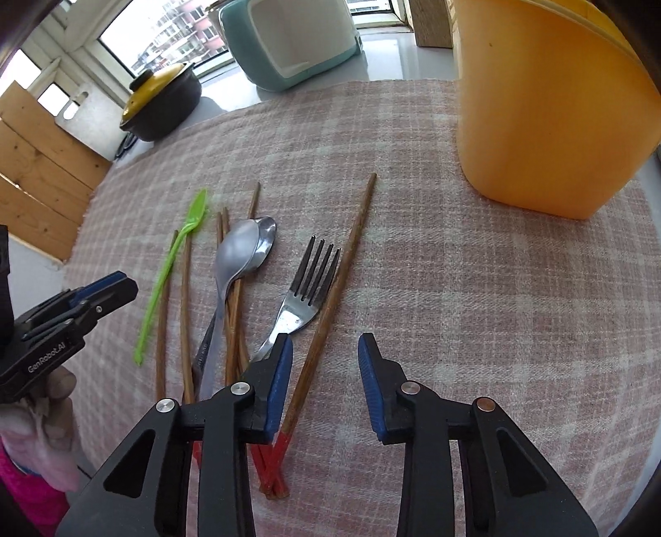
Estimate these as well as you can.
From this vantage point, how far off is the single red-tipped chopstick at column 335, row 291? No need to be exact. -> 15 centimeters, roughly.
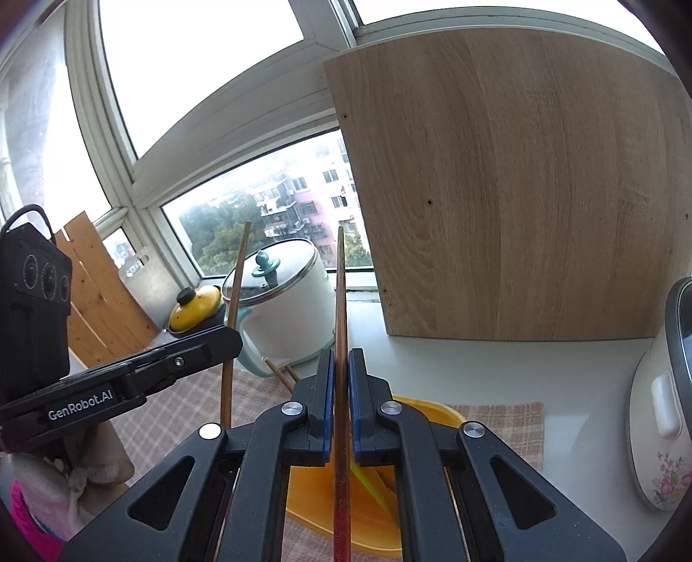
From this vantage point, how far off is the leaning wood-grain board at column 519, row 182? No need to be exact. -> 22 centimeters, roughly.
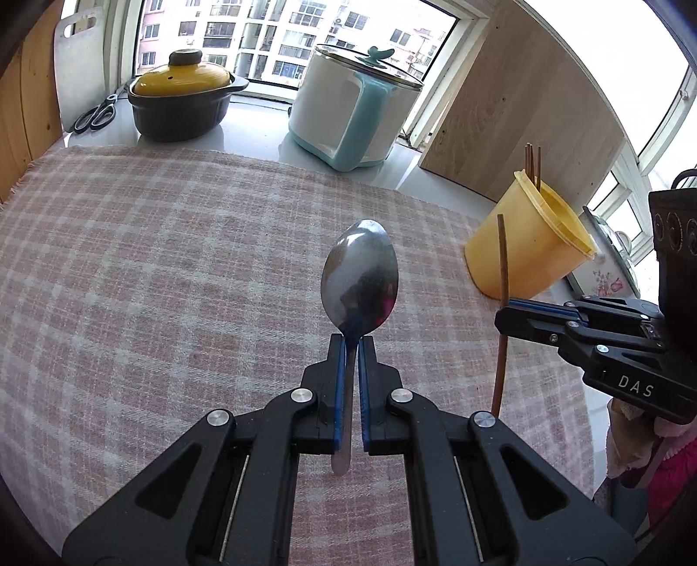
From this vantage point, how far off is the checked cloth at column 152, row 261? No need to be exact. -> 18 centimeters, roughly.
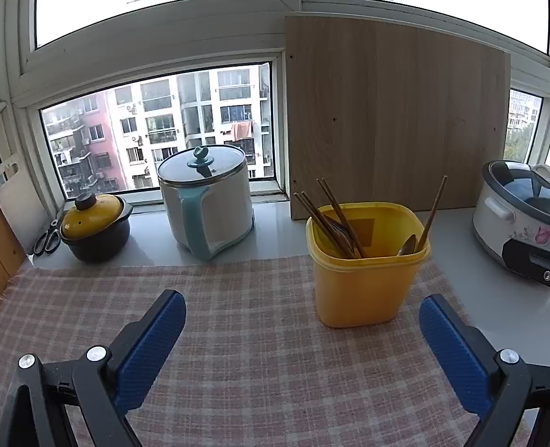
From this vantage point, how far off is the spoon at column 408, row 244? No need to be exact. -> 34 centimeters, roughly.
